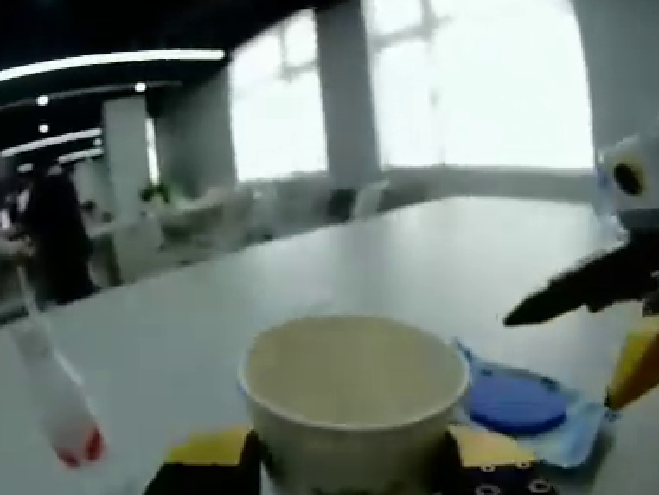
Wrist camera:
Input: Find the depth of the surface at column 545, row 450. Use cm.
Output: The surface at column 545, row 450 sits about 23.1cm away.
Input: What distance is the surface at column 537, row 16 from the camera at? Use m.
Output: 1.779m from the camera.
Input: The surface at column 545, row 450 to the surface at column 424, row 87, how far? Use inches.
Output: It comes to 110.2in.
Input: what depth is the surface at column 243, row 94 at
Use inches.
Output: I'd estimate 168.1in.
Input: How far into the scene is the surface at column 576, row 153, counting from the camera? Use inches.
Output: Looks like 74.0in.
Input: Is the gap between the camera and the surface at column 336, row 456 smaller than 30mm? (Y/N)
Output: N
